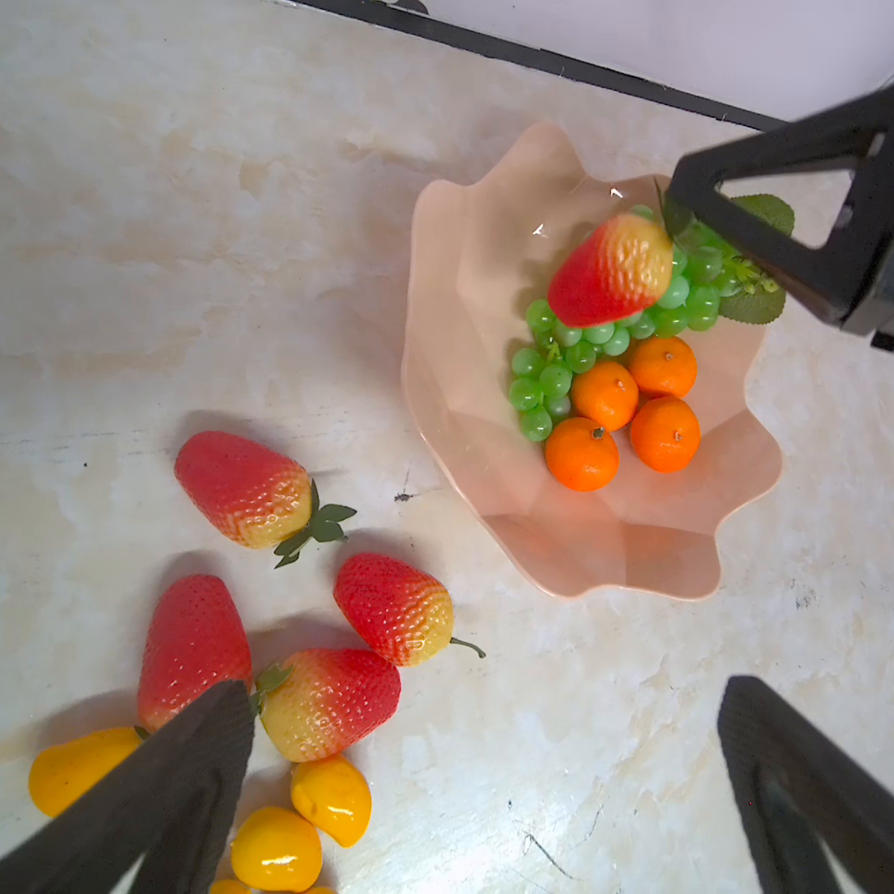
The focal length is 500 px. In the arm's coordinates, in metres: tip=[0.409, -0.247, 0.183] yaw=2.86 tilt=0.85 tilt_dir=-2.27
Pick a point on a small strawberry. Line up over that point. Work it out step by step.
Small strawberry: at (327, 693)
Going straight down, the gripper lands at: (332, 638)
Gap right in the image: about -0.005 m
Gap up in the image: about -0.018 m
Image right, in the arm's axes = (cos(yaw), sin(yaw)) = (cos(2.86), sin(2.86)) = (-0.961, 0.278)
Image up, in the arm's axes = (-sin(yaw), cos(yaw)) = (-0.278, -0.961)
Move = gap right * image right + gap up * image up = -0.005 * (-0.961, 0.278) + (-0.018) * (-0.278, -0.961) = (0.010, 0.016) m
Target = tip + move = (0.409, -0.247) + (0.010, 0.016) = (0.419, -0.231) m
Distance to move = sqrt(0.010^2 + 0.016^2) = 0.019 m
Already lined up (within 0.02 m)? 0.019 < 0.02, so yes
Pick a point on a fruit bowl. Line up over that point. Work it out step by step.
Fruit bowl: at (630, 535)
Going straight down, the gripper lands at: (332, 638)
Gap right in the image: about 0.158 m
Gap up in the image: about 0.049 m
Image right, in the arm's axes = (cos(yaw), sin(yaw)) = (cos(2.86), sin(2.86)) = (-0.961, 0.278)
Image up, in the arm's axes = (-sin(yaw), cos(yaw)) = (-0.278, -0.961)
Move = gap right * image right + gap up * image up = 0.158 * (-0.961, 0.278) + 0.049 * (-0.278, -0.961) = (-0.165, -0.003) m
Target = tip + move = (0.409, -0.247) + (-0.165, -0.003) = (0.244, -0.250) m
Distance to move = sqrt((-0.165)^2 + (-0.003)^2) = 0.165 m
Already lined up (within 0.02 m)? 0.165 >= 0.02, so no
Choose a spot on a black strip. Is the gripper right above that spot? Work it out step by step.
Black strip: at (456, 42)
Going straight down, the gripper lands at: (332, 638)
Gap right in the image: about 0.059 m
Gap up in the image: about 0.389 m
Image right, in the arm's axes = (cos(yaw), sin(yaw)) = (cos(2.86), sin(2.86)) = (-0.961, 0.278)
Image up, in the arm's axes = (-sin(yaw), cos(yaw)) = (-0.278, -0.961)
Move = gap right * image right + gap up * image up = 0.059 * (-0.961, 0.278) + 0.389 * (-0.278, -0.961) = (-0.165, -0.357) m
Target = tip + move = (0.409, -0.247) + (-0.165, -0.357) = (0.244, -0.604) m
Distance to move = sqrt((-0.165)^2 + (-0.357)^2) = 0.393 m
Lined up (within 0.02 m)? 0.393 >= 0.02, so no
